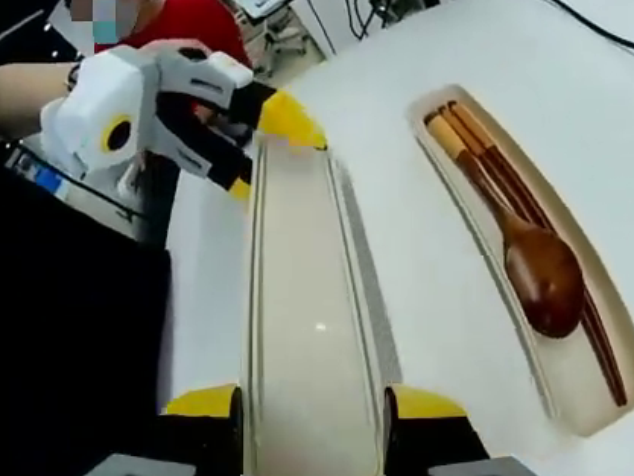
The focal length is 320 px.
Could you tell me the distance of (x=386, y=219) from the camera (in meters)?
0.216

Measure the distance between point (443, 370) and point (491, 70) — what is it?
25.4cm

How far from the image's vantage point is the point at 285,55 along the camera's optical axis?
8.791 feet

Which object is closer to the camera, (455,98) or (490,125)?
(490,125)

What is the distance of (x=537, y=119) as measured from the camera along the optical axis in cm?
18.5

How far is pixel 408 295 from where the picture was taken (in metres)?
0.180

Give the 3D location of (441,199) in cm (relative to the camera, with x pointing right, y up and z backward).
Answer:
(8.2, 2.5, -19.9)

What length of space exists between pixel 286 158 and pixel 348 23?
1946 millimetres

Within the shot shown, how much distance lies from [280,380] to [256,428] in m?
0.021

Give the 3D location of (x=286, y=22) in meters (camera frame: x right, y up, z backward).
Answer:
(-0.277, 2.124, -2.633)

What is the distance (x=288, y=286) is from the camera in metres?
0.138

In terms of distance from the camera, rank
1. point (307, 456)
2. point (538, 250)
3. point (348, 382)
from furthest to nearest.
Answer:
point (538, 250) > point (348, 382) > point (307, 456)

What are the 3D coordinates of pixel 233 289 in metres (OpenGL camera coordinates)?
(-0.070, -0.043, -0.262)

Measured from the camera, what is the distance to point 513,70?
0.219m

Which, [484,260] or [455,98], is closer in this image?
[484,260]

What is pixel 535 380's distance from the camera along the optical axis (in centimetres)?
11.8

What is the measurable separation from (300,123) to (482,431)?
0.725 feet

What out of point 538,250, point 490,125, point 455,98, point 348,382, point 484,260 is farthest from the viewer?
point 455,98

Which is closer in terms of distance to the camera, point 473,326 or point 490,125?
point 473,326

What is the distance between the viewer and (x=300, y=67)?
234.2 cm

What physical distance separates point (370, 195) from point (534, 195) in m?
0.118

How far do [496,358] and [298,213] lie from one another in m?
0.128

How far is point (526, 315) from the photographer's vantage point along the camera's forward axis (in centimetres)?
12.6
